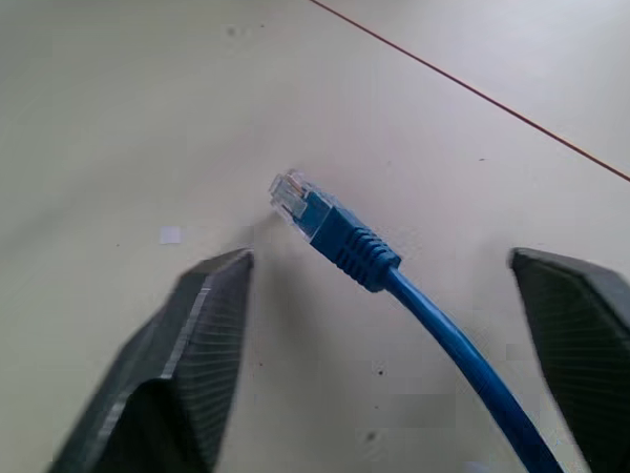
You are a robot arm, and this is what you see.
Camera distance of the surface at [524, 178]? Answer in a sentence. The camera is separated from the surface at [524, 178] by 13.7 centimeters.
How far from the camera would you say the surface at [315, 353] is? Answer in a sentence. Seen from the camera, the surface at [315, 353] lies at a depth of 10.1 centimeters.
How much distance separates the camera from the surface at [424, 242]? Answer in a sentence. In camera coordinates, the surface at [424, 242] has a depth of 11.8 centimeters.
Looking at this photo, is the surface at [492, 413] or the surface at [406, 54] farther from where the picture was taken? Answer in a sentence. Between the surface at [492, 413] and the surface at [406, 54], the greater distance from the camera belongs to the surface at [406, 54].
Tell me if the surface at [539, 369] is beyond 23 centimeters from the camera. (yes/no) no
